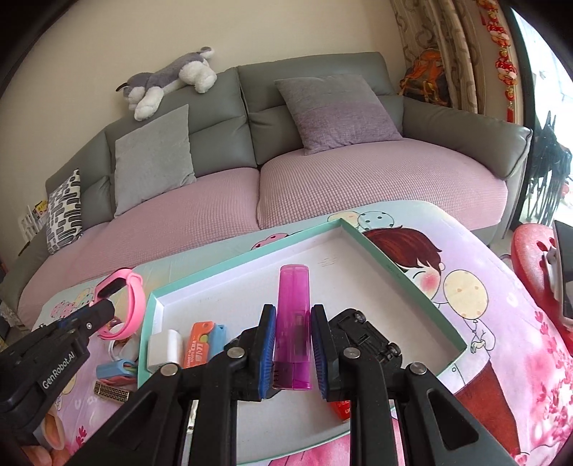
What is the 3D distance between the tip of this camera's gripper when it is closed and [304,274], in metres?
0.027

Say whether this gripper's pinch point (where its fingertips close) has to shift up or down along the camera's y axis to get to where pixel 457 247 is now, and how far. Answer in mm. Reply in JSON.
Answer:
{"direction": "up", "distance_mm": 44}

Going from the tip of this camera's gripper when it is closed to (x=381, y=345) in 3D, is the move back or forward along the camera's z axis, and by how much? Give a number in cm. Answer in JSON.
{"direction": "forward", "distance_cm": 2.6}

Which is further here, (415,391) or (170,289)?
(170,289)

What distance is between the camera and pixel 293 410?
0.150 meters

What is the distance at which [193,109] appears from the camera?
0.757 m

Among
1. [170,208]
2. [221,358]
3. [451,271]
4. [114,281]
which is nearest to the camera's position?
[221,358]

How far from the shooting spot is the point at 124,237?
517 mm

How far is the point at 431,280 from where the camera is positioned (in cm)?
21.2

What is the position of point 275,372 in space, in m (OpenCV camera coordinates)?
(-0.008, 0.063, 0.104)

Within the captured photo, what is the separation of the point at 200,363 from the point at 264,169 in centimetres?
75.2

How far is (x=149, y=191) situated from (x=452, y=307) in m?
0.927

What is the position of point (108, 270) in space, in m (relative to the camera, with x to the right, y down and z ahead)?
(-0.460, 0.043, 0.415)

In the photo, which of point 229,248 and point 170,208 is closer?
point 229,248

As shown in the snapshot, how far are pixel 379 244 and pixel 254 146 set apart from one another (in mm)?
772

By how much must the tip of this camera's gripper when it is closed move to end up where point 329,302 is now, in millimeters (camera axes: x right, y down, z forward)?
(41, 16, 101)

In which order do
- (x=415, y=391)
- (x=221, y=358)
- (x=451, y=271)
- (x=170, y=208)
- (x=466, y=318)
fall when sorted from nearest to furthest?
1. (x=415, y=391)
2. (x=221, y=358)
3. (x=466, y=318)
4. (x=451, y=271)
5. (x=170, y=208)

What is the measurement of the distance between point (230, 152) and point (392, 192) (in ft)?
2.216

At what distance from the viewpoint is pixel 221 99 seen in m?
0.778

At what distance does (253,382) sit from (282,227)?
318 millimetres

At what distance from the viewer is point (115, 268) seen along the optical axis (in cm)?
41.2

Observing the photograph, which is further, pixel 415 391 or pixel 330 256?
pixel 330 256

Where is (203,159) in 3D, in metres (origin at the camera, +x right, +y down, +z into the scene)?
(-0.356, -0.385, 0.796)

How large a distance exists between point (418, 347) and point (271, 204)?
41.7 cm

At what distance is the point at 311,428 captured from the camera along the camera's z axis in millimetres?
135

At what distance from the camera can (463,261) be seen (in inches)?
8.47

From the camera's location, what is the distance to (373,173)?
481 millimetres
